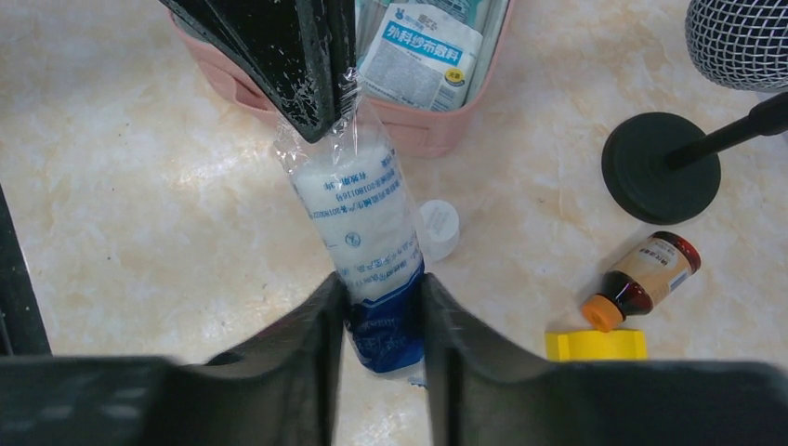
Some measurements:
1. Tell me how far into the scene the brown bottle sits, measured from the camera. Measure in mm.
327mm
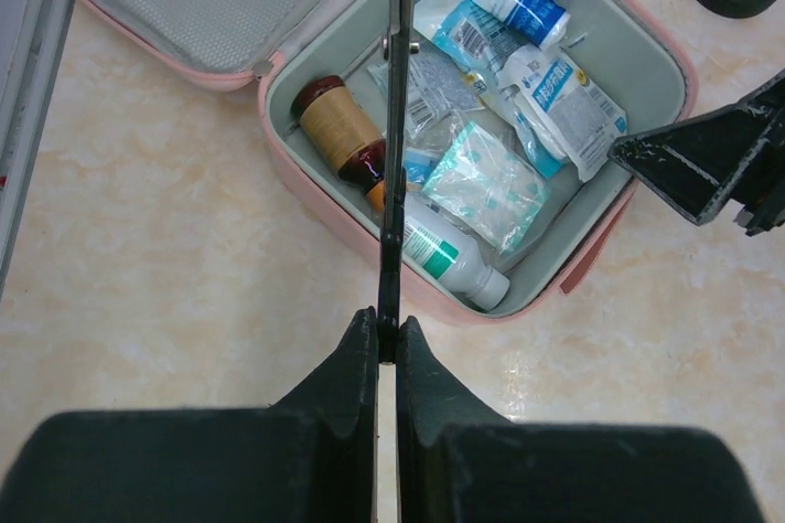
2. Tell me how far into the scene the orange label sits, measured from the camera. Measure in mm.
332mm
